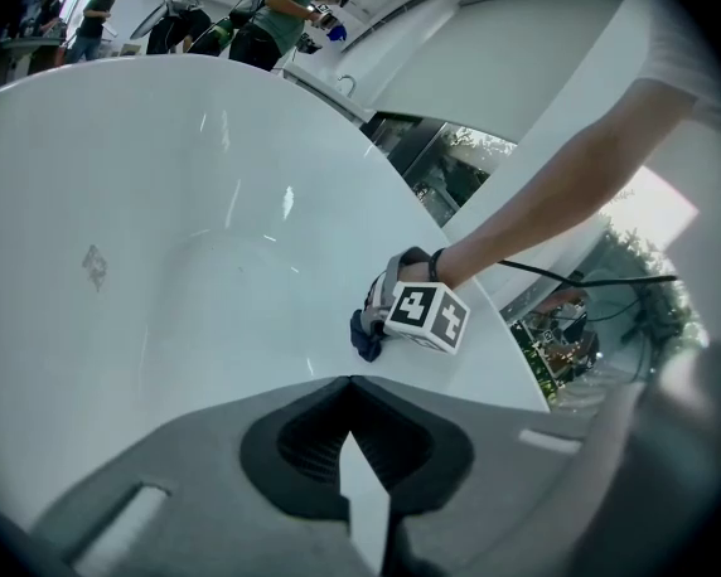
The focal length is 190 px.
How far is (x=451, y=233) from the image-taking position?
1.373 ft

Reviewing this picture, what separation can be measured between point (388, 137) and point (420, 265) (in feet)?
5.071

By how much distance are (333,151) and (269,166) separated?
236 mm

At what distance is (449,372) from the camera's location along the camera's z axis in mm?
290

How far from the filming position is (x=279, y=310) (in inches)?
20.25

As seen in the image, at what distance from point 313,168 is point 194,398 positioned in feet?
2.443

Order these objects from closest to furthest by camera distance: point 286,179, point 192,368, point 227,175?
point 192,368 → point 227,175 → point 286,179

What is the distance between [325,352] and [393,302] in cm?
29.0

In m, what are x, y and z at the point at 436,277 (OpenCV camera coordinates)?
(0.107, -0.015, 0.258)

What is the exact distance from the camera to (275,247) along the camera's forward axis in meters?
0.626

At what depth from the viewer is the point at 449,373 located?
28.9 cm

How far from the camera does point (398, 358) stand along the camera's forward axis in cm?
36.3

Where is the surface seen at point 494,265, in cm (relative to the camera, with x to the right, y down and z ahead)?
(27.1, -4.6, 34.2)

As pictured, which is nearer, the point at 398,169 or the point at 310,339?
the point at 310,339

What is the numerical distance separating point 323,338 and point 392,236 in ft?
1.053

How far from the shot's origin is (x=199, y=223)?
464 mm

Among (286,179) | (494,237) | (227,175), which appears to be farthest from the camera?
(286,179)

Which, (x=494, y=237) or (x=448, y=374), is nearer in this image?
(x=494, y=237)

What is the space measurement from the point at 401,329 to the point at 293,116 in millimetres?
775

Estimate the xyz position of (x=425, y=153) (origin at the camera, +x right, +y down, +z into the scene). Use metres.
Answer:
(0.415, -0.847, 1.021)

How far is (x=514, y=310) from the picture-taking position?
823mm

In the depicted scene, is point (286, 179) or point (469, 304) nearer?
point (469, 304)

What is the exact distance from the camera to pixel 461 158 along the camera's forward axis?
3.084 ft
